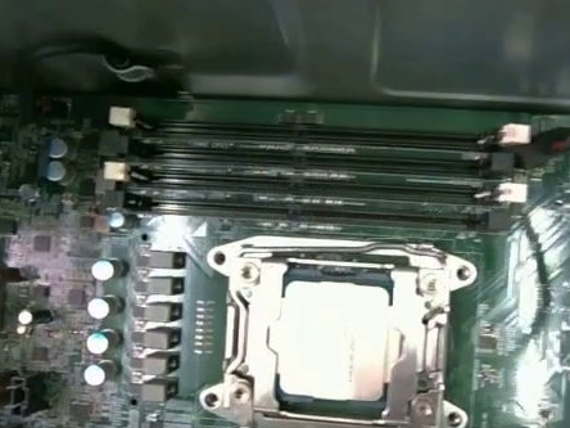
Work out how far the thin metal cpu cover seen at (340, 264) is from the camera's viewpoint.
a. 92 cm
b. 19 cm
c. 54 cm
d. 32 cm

b

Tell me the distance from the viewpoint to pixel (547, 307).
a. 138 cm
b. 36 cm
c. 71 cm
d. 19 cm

d

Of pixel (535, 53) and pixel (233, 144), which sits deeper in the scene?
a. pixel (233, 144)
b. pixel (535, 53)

a

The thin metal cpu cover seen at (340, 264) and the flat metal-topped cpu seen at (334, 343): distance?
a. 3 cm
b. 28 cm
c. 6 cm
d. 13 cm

a

